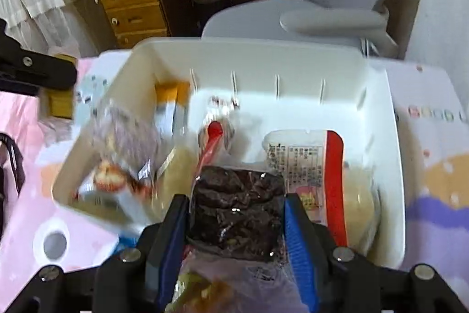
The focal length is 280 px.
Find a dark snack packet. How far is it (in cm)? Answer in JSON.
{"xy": [235, 218], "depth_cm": 10.9}
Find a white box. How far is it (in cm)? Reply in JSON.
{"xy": [284, 84], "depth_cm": 36.4}
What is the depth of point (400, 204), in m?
0.185
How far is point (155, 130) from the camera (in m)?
0.293
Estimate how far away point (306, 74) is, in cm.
34.3
